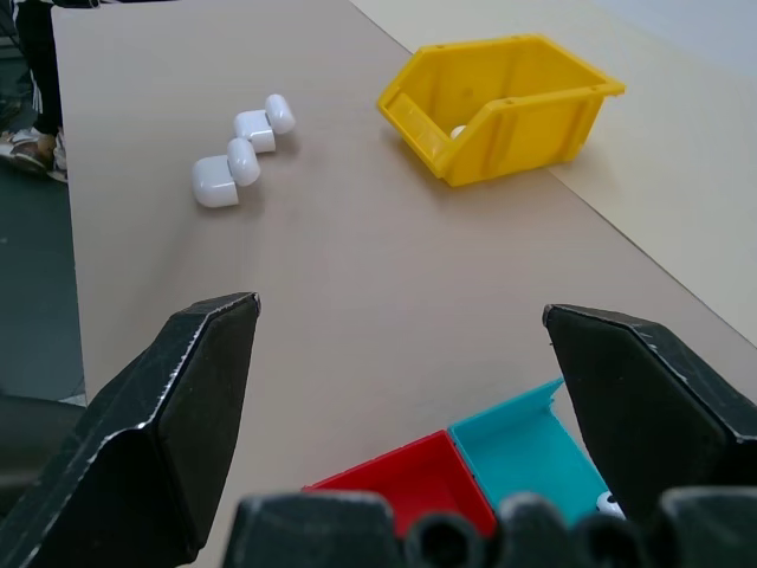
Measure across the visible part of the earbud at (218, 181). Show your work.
True span ≈ 5.3 cm
Edges: (195, 196), (256, 158)
Span in the image = sqrt((256 - 195)^2 + (196 - 158)^2) = 72 px
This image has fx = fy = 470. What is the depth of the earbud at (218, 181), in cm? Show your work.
Distance from the camera = focal length * true span / span in the image = 470 * 5.3 / 72 = 34.6 cm
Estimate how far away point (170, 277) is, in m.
0.304
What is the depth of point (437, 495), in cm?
21.3
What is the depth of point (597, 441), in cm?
8.1
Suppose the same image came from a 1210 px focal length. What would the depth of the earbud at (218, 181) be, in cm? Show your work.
Distance from the camera = focal length * true span / span in the image = 1210 * 5.3 / 72 = 89.1 cm
